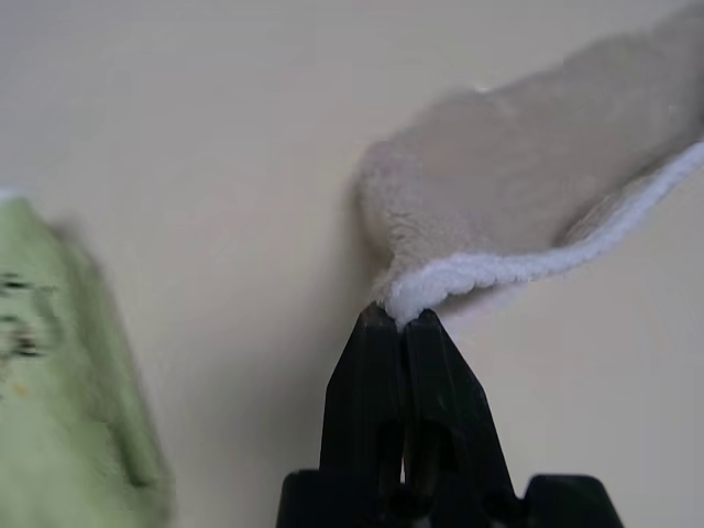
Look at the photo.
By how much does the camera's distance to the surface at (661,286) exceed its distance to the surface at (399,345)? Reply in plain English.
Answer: by 0.163 m
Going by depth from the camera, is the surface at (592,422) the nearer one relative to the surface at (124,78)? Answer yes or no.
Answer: yes
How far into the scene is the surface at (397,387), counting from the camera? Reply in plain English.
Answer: Maybe 0.084 m.
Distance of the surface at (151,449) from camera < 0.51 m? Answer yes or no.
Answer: yes
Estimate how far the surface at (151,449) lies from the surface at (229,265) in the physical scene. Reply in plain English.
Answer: Straight line: 0.108 m.
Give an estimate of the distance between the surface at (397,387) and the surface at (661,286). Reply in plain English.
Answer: I'd say 0.251 m.
